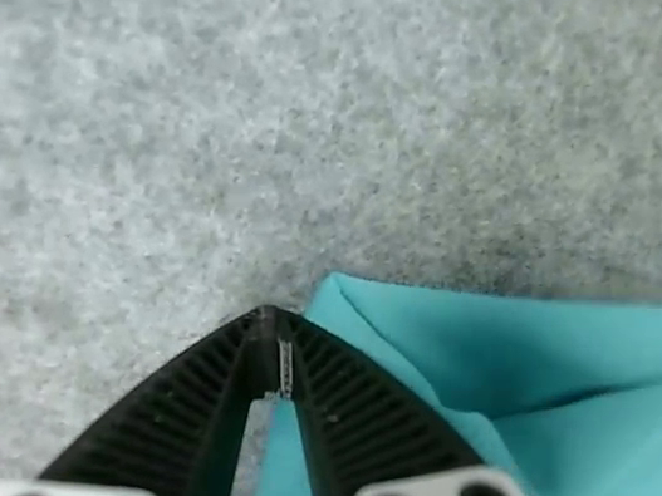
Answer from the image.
**Question:** what depth is the surface at (413,396) at
Use m.
**Answer:** About 0.100 meters.

**Question:** Which is farther from the spot the photo was taken from, the surface at (63,471) or the surface at (322,347)?
**Answer:** The surface at (322,347).

**Question:** Quick one: depth of the surface at (135,367) (m)?
**Answer:** About 0.132 meters.

**Question:** What is the distance between the camera and the surface at (184,28) (m)?
**Answer:** About 0.108 meters.

**Question:** depth of the surface at (69,113)
Use m.
**Answer:** About 0.111 meters.

**Question:** What's the camera depth reading for the surface at (147,423) (m)?
**Answer:** About 0.092 meters.

**Question:** Estimate the true distance between the surface at (413,396) and the surface at (135,367). Use m.
**Answer:** About 0.068 meters.

